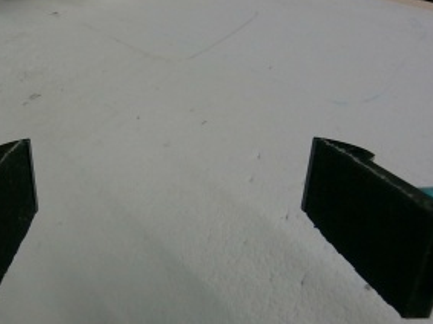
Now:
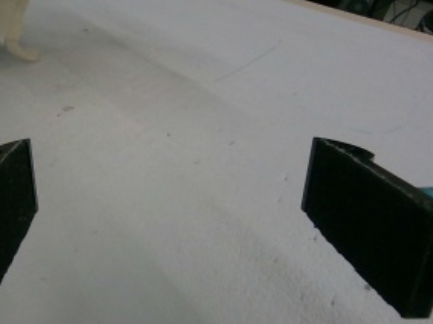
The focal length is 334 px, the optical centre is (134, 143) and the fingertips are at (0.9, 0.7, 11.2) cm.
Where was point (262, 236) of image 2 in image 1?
[232, 218]
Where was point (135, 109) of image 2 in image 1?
[104, 93]
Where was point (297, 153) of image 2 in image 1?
[271, 129]
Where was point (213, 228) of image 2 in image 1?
[181, 213]
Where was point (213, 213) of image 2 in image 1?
[182, 197]
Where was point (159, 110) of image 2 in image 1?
[129, 93]
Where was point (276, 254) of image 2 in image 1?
[246, 236]
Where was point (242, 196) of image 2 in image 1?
[213, 177]
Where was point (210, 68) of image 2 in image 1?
[183, 45]
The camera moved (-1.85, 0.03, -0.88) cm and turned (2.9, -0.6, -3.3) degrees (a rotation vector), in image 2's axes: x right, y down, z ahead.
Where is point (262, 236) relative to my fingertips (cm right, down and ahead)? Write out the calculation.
Match in image 1: (232, 218)
Lens distortion: small
With the camera's turn undone = (232, 218) rotated by (-2.9, 0.6, 3.3) degrees = (232, 242)
Disparity in x = 232 - 262 = -30 px
Pixels from centre = 232 - 134 = 98 px
Depth = (focal length · move right - pixels from centre · move ahead) / disparity = (334 · (-1.85) - 98 · (-0.88)) / (-30) = (-617.9 - (-86.24)) / (-30) = -531.66 / (-30) = 17.7 cm
Right of the camera = (x - centre x) · depth / focal length = (262 - 134) · 17.7 / 334 = 6.8 cm
Down from the camera = (y - centre y) · depth / focal length = (236 - 143) · 17.7 / 334 = 4.9 cm
From the fingertips = (right, down, depth) - fingertips = (6.8, 4.9, 17.7) - (0.9, 0.7, 11.2) = (5.9, 4.2, 6.5) cm
If I closed now, would that point be between the fingertips? no
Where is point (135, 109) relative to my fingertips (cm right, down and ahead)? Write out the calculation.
Match in image 1: (104, 93)
Lens distortion: small
With the camera's turn undone = (104, 93) rotated by (-2.9, 0.6, 3.3) degrees = (110, 109)
Disparity in x = 110 - 135 = -25 px
Pixels from centre = 110 - 134 = -24 px
Depth = (focal length · move right - pixels from centre · move ahead) / disparity = (334 · (-1.85) - (-24) · (-0.88)) / (-25) = (-617.9 - 21.12) / (-25) = -639.02 / (-25) = 25.6 cm
Right of the camera = (x - centre x) · depth / focal length = (135 - 134) · 25.6 / 334 = 0.1 cm
Down from the camera = (y - centre y) · depth / focal length = (109 - 143) · 25.6 / 334 = -2.6 cm
From the fingertips = (right, down, depth) - fingertips = (0.1, -2.6, 25.6) - (0.9, 0.7, 11.2) = (-0.8, -3.3, 14.4) cm
If I closed now, would that point be between the fingertips? no
